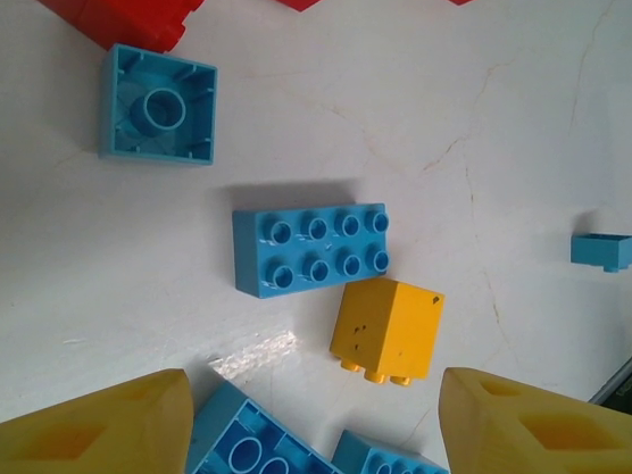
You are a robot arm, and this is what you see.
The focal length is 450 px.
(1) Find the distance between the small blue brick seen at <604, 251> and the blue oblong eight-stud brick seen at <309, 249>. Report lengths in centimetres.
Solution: About 25.1 centimetres apart.
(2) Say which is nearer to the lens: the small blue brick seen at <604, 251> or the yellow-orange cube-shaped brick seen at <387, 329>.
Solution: Going with the yellow-orange cube-shaped brick.
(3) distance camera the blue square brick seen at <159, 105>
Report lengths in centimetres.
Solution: It's roughly 14.0 centimetres from the lens.
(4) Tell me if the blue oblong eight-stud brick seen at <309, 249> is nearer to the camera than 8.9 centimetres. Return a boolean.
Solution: False
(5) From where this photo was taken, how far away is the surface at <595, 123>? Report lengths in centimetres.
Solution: It's 34.5 centimetres away.
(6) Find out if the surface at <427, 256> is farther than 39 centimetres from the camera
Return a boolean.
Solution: False
